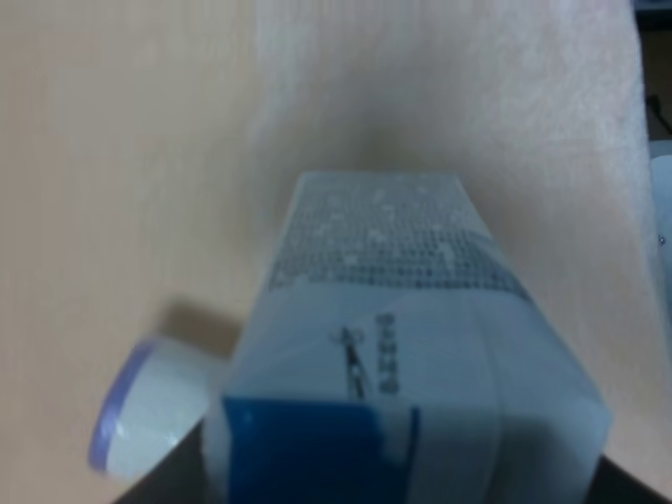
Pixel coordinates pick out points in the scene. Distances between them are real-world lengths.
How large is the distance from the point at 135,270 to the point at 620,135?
25.6 cm

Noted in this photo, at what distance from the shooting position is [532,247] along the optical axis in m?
0.321

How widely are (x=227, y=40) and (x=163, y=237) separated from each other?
11.0 centimetres

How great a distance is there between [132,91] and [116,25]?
38 millimetres

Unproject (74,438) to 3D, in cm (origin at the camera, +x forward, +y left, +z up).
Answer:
(30.1, 12.2, -8.9)

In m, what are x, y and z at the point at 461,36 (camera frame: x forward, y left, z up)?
(0.342, -0.067, 0.113)

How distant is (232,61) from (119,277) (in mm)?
126

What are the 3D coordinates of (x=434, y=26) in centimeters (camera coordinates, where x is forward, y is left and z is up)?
(34.3, -5.3, 11.8)

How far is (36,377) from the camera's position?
0.305 m

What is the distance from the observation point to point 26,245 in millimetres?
316

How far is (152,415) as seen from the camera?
9.99 inches

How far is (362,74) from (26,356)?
0.218 meters

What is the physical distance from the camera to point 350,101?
33.4 centimetres

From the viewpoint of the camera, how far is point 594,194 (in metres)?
0.327

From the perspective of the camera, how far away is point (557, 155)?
1.085 feet

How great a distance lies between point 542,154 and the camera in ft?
1.084

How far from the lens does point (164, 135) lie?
0.329 m

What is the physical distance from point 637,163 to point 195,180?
0.742 ft
